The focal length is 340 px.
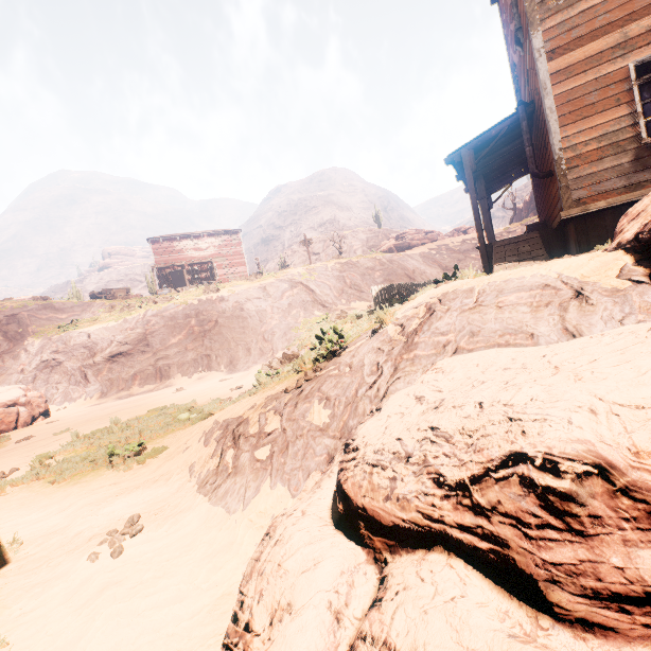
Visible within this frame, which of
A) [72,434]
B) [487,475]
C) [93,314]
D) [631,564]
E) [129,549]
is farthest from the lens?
[93,314]

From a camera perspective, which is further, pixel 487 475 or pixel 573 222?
pixel 573 222

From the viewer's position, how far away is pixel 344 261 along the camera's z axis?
29624 mm

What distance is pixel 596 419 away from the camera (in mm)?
1518

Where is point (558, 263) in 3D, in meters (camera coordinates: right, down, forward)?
(2.85, -0.76, 4.11)

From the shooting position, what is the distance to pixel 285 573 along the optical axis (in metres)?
2.10

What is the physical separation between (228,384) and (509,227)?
31.8m

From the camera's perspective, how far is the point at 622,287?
321cm

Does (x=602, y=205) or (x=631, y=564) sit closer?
(x=631, y=564)

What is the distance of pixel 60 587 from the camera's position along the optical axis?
3736 mm

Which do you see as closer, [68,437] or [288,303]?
[68,437]

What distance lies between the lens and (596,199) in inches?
260

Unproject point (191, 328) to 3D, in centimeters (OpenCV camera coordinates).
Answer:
(-897, 15, 2284)

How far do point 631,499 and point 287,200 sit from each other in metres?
81.3

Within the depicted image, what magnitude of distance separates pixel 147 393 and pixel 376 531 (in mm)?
19332

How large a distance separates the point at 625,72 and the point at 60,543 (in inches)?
473

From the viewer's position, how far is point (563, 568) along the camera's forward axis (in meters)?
1.29

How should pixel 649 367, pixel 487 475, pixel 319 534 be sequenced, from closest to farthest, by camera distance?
pixel 487 475 → pixel 649 367 → pixel 319 534

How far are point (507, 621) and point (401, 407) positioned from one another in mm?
1711

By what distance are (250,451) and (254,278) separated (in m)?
24.7

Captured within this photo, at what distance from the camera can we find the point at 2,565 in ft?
14.5

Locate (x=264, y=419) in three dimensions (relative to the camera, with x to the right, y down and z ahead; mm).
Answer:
(-995, 1530, 5599)

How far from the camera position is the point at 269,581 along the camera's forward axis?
212cm
